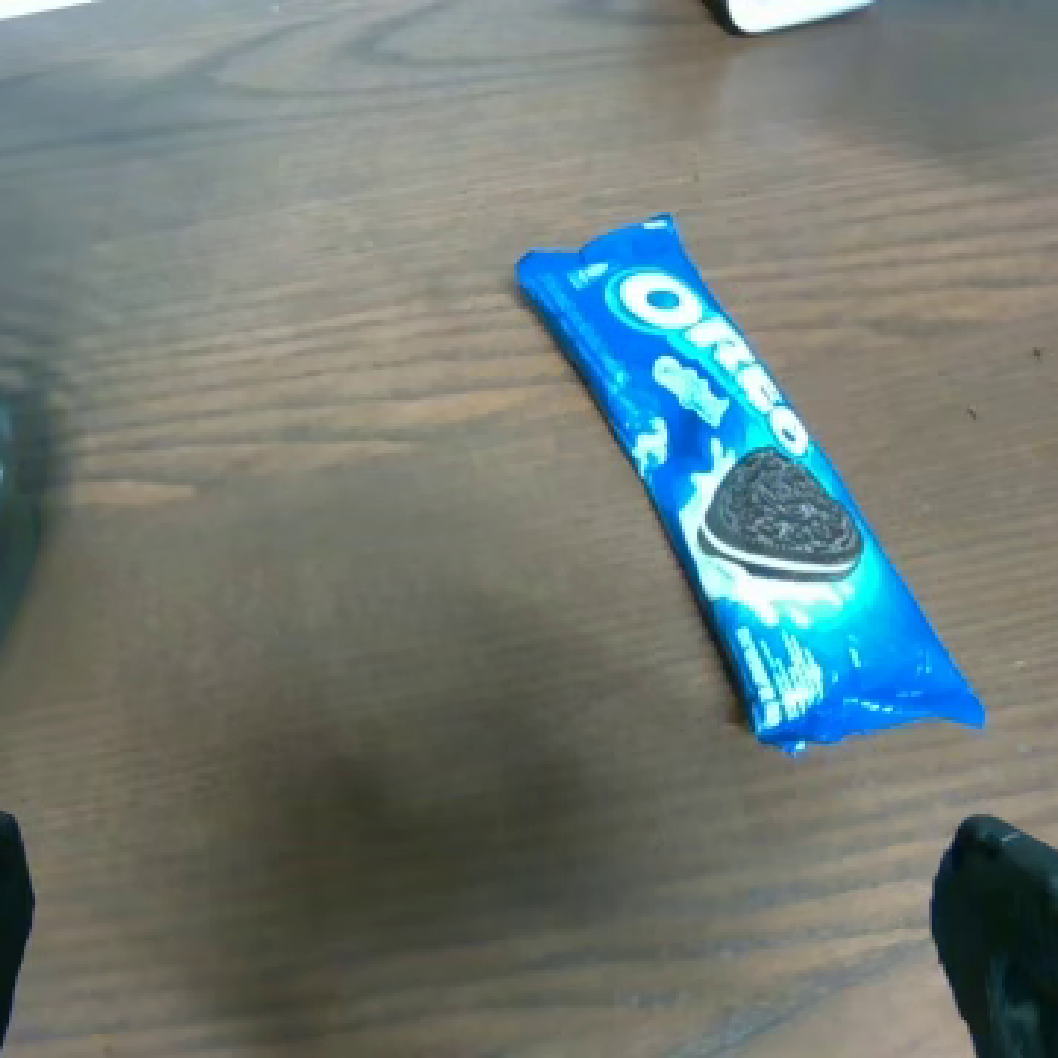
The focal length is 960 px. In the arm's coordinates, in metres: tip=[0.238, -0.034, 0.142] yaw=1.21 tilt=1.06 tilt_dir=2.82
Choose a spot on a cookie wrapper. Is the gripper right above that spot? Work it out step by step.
Cookie wrapper: pixel (841, 665)
Where the gripper would land: (512, 1050)
Error right in the picture ≈ 0.086 m
Error up in the picture ≈ 0.085 m
Picture right, in the arm's axes = (cos(yaw), sin(yaw)) = (cos(1.21), sin(1.21)) = (0.353, 0.936)
Picture up, in the arm's axes = (-sin(yaw), cos(yaw)) = (-0.936, 0.353)
Move = error right · picture right + error up · picture up = 0.086 · (0.353, 0.936) + 0.085 · (-0.936, 0.353) = (-0.049, 0.111) m
Goal = tip + move = (0.238, -0.034) + (-0.049, 0.111) = (0.189, 0.077) m
Length of the move = √((-0.049)² + 0.111²) = 0.121 m
Lined up (within 0.02 m)? 0.121 ≥ 0.02, so no
